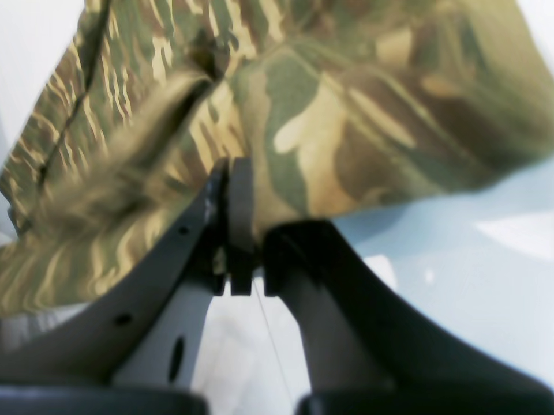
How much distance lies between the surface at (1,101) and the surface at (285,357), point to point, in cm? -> 60.1
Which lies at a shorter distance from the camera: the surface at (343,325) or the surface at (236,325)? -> surface at (343,325)
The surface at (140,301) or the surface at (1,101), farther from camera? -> surface at (1,101)
